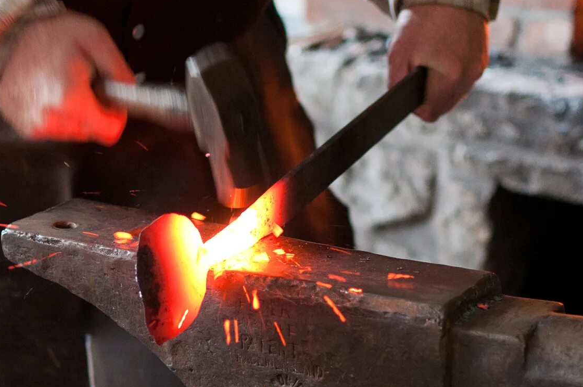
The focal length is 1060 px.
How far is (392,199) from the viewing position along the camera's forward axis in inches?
94.0

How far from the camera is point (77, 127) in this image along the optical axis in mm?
1109

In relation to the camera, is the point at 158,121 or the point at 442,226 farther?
the point at 442,226

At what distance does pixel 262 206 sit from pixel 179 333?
0.15 meters

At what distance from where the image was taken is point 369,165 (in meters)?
2.40

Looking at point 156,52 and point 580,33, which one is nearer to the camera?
point 156,52

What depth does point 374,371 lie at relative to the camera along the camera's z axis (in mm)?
910

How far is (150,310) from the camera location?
2.86 ft

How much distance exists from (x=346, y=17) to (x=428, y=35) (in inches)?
42.8

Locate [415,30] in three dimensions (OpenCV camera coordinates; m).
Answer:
(0.17, -0.23, 1.51)

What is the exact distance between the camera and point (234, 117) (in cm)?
97

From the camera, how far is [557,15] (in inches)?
89.9

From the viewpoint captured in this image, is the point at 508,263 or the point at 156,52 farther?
the point at 508,263

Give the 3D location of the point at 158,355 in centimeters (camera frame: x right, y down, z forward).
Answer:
(-13, 16, 103)

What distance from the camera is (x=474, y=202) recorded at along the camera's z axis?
7.44ft

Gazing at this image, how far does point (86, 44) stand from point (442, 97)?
56 cm

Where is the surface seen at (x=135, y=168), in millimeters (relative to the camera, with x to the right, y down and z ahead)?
(-212, -34, 1437)

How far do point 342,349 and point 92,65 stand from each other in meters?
0.42

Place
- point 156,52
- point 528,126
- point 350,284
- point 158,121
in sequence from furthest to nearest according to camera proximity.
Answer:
point 528,126 → point 156,52 → point 158,121 → point 350,284

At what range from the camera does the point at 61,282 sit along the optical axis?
105 cm

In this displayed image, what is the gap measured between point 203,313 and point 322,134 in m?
1.50

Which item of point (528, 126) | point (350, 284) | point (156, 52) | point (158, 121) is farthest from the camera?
point (528, 126)

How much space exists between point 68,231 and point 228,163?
0.19m
